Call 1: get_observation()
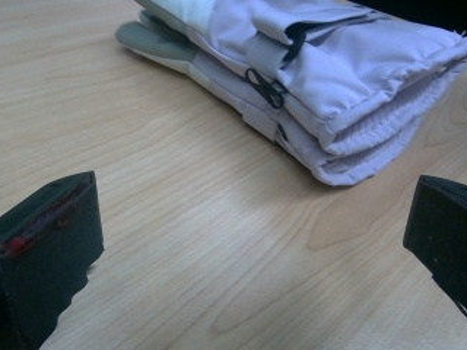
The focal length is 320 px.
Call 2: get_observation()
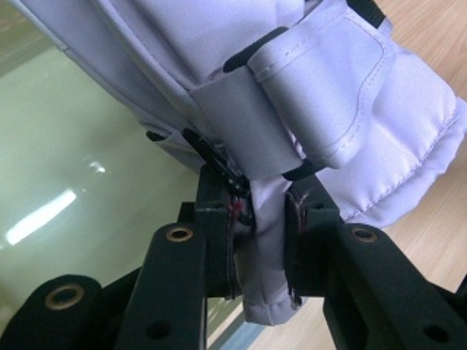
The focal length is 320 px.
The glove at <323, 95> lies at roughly 6.8 cm from the camera.
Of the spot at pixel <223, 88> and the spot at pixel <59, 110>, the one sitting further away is the spot at pixel <59, 110>.
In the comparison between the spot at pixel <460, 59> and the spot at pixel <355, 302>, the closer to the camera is the spot at pixel <355, 302>.
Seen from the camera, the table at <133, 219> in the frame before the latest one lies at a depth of 15.5 cm.
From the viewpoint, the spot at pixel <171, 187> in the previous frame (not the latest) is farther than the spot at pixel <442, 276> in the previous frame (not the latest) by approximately 9.3 cm.
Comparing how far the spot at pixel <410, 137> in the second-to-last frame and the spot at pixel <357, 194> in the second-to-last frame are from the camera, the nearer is the spot at pixel <357, 194> in the second-to-last frame.
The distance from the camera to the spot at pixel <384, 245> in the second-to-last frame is 15.7 cm.
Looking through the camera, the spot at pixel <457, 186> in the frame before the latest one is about 8.1 cm away.
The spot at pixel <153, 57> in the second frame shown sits 7.7 cm from the camera.
